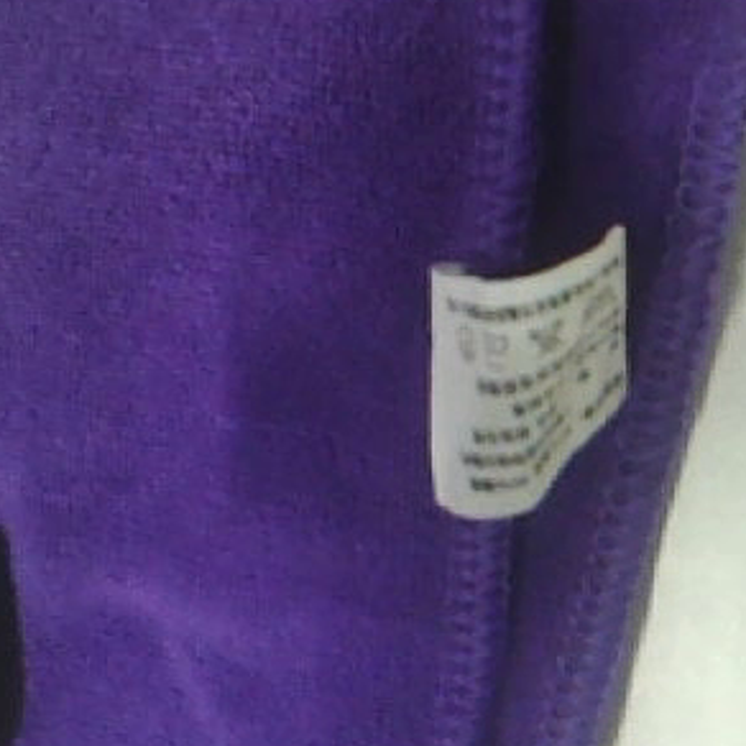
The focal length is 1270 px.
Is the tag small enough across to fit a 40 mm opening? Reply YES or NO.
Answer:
YES
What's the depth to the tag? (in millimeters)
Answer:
The tag is at a depth of 127 mm.
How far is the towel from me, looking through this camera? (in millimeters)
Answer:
The z-distance from the camera to the towel is 162 mm.
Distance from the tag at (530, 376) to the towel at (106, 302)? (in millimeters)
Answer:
The actual distance between the towel and the tag is close to 64 mm.
